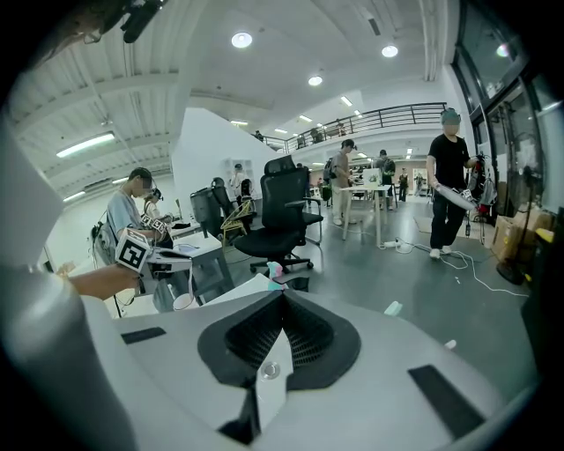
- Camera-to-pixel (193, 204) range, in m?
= 2.45
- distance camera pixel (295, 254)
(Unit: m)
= 1.68
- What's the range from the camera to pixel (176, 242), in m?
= 1.19
